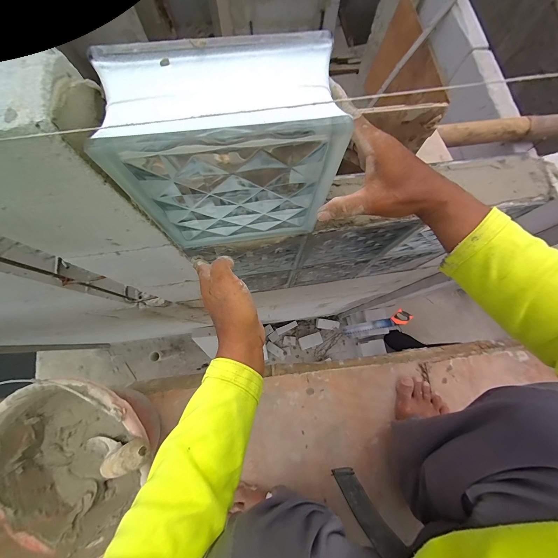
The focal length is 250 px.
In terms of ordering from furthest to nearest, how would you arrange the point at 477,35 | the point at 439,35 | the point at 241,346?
the point at 439,35 > the point at 477,35 > the point at 241,346

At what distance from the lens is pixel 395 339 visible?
2.200 metres

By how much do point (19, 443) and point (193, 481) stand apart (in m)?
0.409

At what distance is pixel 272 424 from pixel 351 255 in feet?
1.254

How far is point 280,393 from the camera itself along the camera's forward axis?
51.1 cm

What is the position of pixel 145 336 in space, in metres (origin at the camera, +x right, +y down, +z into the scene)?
(-1.308, 0.561, 2.461)

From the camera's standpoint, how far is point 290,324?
96.22 inches

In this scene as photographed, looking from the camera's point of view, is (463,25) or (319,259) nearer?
(319,259)

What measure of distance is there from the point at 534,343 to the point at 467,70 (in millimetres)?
1395

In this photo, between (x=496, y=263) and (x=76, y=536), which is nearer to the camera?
(x=496, y=263)

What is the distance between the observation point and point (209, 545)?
0.183 m

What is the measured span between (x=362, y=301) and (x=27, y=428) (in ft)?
5.180

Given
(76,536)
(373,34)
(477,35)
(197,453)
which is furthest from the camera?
(373,34)

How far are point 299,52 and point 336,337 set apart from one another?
239.5cm

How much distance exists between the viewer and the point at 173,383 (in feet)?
1.789

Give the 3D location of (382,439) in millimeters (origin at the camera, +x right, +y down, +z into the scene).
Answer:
(204, 315, 493)

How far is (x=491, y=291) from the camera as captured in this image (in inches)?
10.33

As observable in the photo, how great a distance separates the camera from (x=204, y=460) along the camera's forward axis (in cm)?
19.5

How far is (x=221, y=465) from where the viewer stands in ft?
0.658

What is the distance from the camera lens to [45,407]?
40.2 centimetres

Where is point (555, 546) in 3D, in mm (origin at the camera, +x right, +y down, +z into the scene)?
(141, 137, 128)

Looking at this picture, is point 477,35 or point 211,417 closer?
point 211,417

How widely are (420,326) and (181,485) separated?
2.396 m
